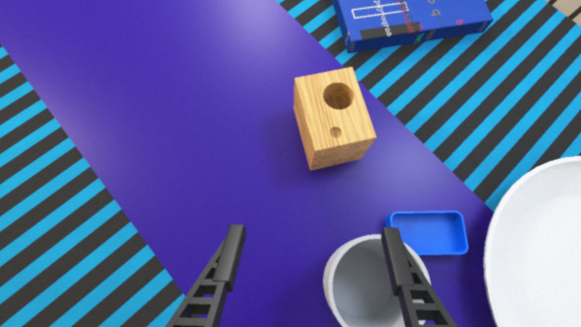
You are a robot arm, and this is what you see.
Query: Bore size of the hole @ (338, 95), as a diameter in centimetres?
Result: 2.6
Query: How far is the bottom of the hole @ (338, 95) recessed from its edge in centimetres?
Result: 2.5
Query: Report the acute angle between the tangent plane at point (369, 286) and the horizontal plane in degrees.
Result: 0
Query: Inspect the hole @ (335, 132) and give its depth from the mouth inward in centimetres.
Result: 0.4
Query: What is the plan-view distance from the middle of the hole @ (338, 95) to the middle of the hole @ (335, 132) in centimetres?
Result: 3.4
